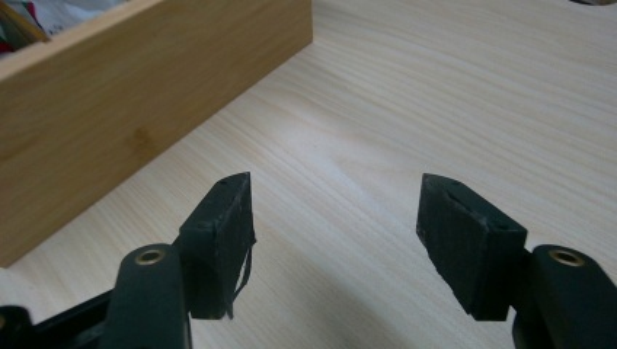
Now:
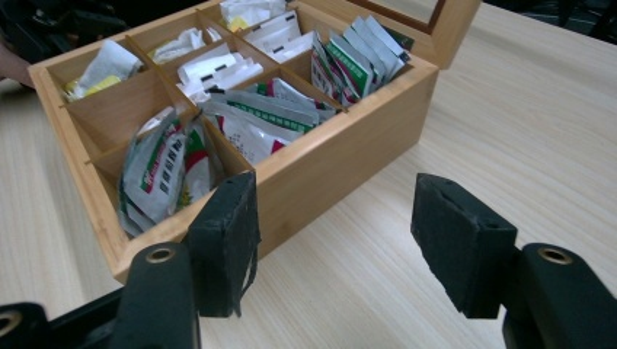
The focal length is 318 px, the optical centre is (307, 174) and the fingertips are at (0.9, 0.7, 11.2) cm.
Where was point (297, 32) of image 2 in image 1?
out of view
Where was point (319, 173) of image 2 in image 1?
[166, 58]
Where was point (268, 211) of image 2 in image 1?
[98, 106]
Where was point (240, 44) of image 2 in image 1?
out of view
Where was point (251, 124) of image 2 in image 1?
[67, 4]
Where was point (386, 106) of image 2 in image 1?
out of view
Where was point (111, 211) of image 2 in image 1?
out of view
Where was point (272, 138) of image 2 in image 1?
[91, 15]
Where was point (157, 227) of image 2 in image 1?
out of view
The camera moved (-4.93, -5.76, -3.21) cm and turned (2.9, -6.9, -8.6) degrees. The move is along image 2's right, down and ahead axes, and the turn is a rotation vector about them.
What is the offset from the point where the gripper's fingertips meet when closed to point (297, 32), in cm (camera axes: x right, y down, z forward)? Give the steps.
Same point in image 1: out of view, so can't triangulate
Depth ≈ 29.6 cm
Right of the camera = (x - centre x) * depth / focal length = (297 - 307) * 29.6 / 318 = -0.9 cm
Down from the camera = (y - centre y) * depth / focal length = (32 - 174) * 29.6 / 318 = -13.2 cm
From the fingertips = (right, down, depth) - fingertips = (-0.9, -13.2, 29.6) - (0.9, 0.7, 11.2) = (-1.8, -13.9, 18.4) cm
Is that point where the fingertips would close? no
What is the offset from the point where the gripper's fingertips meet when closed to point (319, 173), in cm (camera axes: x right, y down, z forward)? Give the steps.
Same point in image 1: (166, 58)
Lens distortion: small
With the camera's turn undone = (166, 58) rotated by (-2.9, 6.9, 8.6) degrees = (228, 64)
Shift in y = 64 - 173 = -109 px
Pixels from centre = 64 - 174 = -110 px
Depth = (focal length * move down - pixels from centre * move ahead) / shift = (318 * (-5.76) - (-110) * (-3.21)) / (-109) = (-1831.68 - 353.1) / (-109) = -2184.78 / (-109) = 20.0 cm
Right of the camera = (x - centre x) * depth / focal length = (319 - 307) * 20.0 / 318 = 0.8 cm
Down from the camera = (y - centre y) * depth / focal length = (173 - 174) * 20.0 / 318 = -0.1 cm
From the fingertips = (right, down, depth) - fingertips = (0.8, -0.1, 20.0) - (0.9, 0.7, 11.2) = (-0.1, -0.8, 8.8) cm
Is that point where the fingertips would close? no
